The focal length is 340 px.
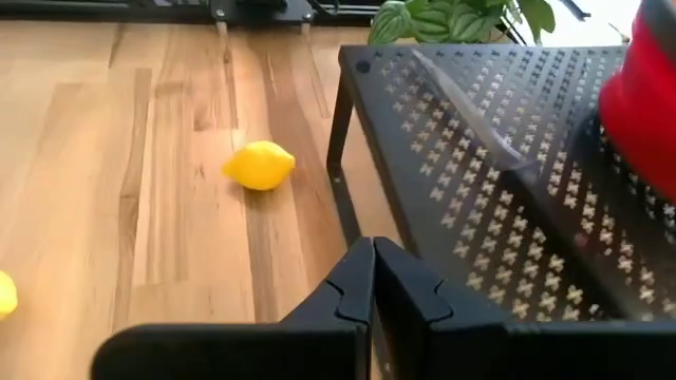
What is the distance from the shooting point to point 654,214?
0.194 metres

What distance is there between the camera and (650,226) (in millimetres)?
188

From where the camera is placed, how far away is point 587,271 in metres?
0.161

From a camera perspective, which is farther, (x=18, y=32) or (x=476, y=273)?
(x=18, y=32)

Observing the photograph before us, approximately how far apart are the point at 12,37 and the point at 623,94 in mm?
566

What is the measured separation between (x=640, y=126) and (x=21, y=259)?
16.72 inches

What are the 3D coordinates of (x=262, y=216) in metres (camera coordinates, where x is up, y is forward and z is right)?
(-0.024, 0.306, -0.074)

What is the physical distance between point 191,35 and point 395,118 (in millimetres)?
341

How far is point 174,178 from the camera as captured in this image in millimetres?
312

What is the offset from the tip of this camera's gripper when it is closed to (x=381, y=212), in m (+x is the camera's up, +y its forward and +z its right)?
(-0.003, 0.219, 0.025)

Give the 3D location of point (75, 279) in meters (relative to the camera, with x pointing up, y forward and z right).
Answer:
(-0.067, 0.253, -0.201)

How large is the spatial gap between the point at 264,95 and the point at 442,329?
0.372 metres

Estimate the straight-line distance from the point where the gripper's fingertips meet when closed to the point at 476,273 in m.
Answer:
0.075

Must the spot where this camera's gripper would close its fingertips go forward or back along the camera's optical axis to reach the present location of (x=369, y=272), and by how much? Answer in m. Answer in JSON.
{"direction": "back", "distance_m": 0.032}

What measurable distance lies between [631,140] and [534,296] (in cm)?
12.1

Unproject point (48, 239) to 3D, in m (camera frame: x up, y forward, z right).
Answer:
(-0.039, 0.266, -0.233)

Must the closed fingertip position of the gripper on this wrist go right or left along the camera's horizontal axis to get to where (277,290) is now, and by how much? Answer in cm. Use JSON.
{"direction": "left", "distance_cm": 6.5}

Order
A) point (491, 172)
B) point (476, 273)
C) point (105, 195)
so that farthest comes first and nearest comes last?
point (105, 195)
point (491, 172)
point (476, 273)

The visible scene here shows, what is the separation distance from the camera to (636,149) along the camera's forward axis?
0.199 m

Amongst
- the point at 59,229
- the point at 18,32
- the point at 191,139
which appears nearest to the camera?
the point at 59,229

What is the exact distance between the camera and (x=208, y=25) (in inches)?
17.16

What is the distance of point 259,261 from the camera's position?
0.932 feet

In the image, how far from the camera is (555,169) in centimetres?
20.2

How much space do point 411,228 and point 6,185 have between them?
336 mm

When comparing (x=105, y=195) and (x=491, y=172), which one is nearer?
(x=491, y=172)

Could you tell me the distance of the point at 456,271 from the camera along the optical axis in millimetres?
159
